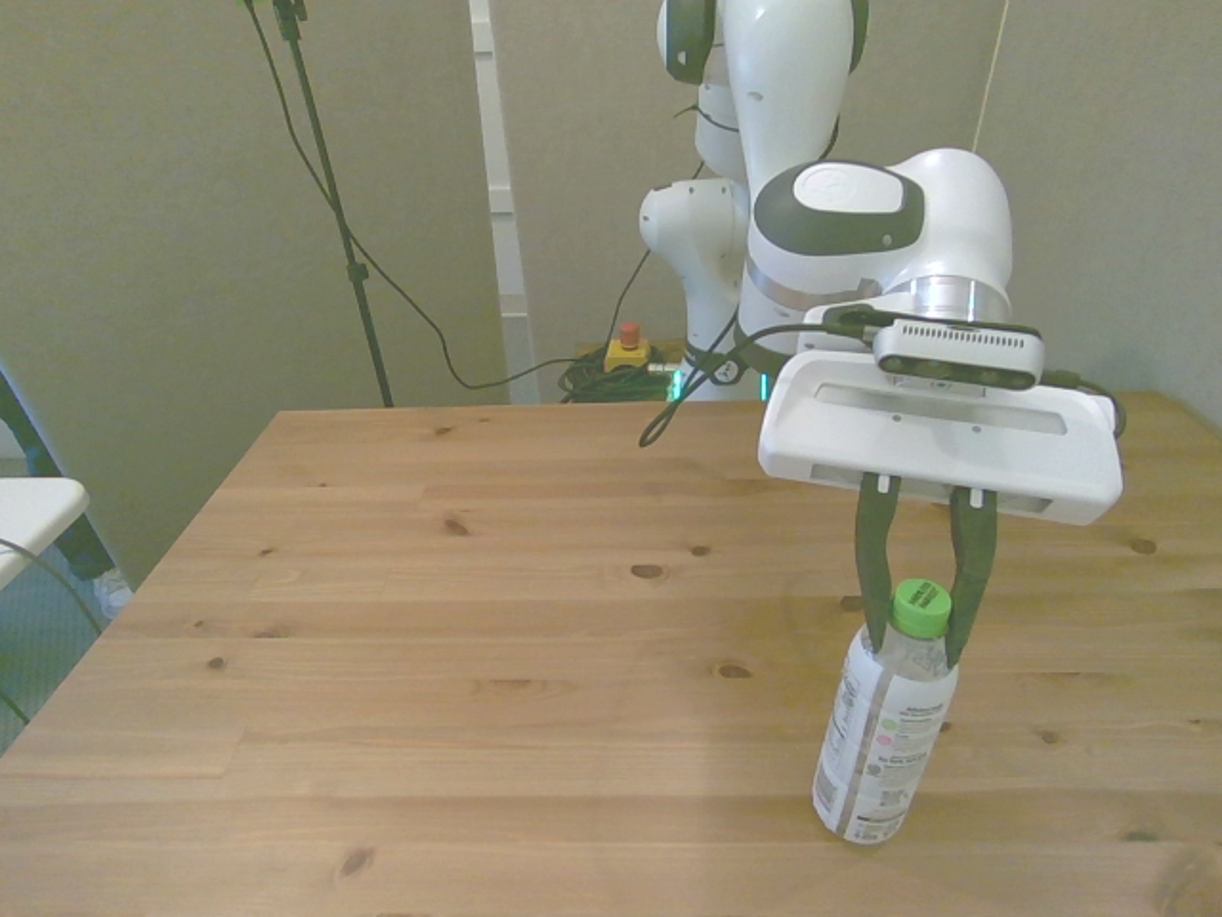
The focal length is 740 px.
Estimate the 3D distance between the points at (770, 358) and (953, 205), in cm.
16.1
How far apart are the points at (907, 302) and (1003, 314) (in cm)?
5.6
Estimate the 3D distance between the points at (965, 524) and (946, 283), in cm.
14.7
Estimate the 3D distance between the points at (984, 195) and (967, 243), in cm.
4.3
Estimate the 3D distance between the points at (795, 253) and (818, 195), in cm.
3.9
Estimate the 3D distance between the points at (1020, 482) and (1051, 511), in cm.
3.0
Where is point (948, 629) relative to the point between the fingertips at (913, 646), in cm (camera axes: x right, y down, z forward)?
1.7, -1.0, -0.2
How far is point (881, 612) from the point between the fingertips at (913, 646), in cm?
2.5
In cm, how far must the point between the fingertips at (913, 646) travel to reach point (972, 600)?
3.9
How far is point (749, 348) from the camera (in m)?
0.586
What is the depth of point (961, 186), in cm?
48.4
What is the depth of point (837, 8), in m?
0.581
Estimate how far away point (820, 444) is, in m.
0.439
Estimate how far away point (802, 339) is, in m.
0.466
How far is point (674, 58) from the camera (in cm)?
76.6
